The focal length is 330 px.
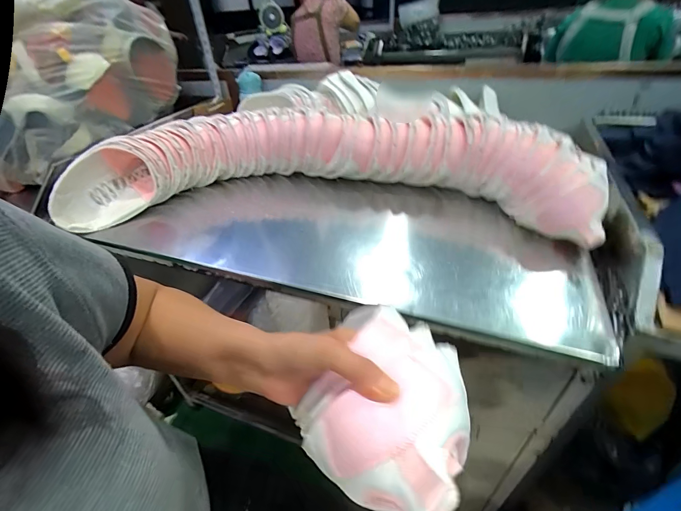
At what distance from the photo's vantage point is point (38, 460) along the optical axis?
0.564ft

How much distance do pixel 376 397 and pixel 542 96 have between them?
3.060ft

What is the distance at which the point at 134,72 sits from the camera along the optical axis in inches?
39.78

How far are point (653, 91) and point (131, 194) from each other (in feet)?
4.147

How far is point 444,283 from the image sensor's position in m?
0.767

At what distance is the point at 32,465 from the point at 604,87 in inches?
46.14

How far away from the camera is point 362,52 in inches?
92.22

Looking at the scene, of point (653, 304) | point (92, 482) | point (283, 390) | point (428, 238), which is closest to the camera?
point (92, 482)

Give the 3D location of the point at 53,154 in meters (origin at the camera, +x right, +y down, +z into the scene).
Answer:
(-0.644, -0.226, 0.732)

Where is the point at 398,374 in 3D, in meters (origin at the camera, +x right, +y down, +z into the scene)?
(0.044, 0.091, 0.247)

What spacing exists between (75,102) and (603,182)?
3.516 ft

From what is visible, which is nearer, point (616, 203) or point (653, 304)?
point (653, 304)

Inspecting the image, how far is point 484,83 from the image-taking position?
2.903 feet

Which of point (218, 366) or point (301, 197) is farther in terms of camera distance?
point (301, 197)

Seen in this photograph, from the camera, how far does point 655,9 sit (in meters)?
1.446

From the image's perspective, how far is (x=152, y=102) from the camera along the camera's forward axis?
104.7 cm

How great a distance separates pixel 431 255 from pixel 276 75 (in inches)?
31.01

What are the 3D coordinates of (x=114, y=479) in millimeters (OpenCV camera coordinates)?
(-137, 136, 199)

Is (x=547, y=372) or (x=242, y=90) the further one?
(x=242, y=90)

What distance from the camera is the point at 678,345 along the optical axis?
393 millimetres

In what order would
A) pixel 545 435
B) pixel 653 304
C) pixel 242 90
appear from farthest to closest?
pixel 242 90 > pixel 545 435 > pixel 653 304

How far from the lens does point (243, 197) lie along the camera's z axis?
2.791 ft

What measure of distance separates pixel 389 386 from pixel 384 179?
576mm
